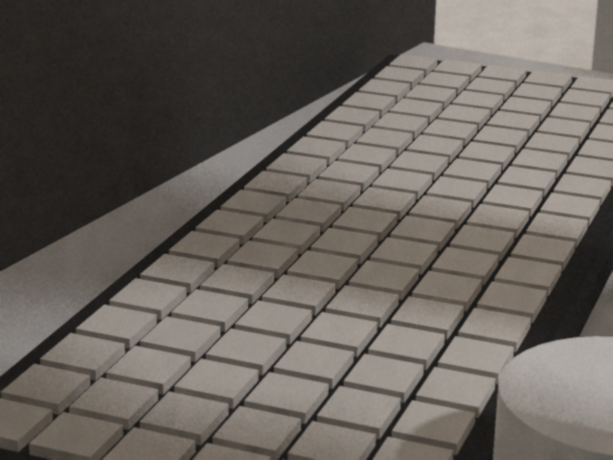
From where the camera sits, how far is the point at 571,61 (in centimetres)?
318.1

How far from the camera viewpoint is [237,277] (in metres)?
0.452

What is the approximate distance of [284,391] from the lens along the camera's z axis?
1.278 feet

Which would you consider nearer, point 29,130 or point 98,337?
point 98,337

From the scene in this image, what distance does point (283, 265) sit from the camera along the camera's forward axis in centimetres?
46.2

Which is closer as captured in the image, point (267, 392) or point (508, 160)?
point (267, 392)

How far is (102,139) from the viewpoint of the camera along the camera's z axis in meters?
0.528

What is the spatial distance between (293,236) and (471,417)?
4.67 inches

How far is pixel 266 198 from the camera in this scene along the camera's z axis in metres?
0.508

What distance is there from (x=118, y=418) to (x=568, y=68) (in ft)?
1.267

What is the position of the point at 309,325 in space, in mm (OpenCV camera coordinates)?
(1, 26, 431)

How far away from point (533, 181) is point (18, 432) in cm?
22.2

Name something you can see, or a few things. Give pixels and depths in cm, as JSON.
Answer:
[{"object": "keyboard", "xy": [346, 284], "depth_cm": 45.6}]

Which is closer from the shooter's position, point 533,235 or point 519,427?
point 519,427

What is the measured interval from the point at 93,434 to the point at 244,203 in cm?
15.0

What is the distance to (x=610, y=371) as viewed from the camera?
1.141ft

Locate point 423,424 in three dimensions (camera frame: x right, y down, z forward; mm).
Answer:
(28, 46, 376)

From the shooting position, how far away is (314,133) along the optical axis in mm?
568
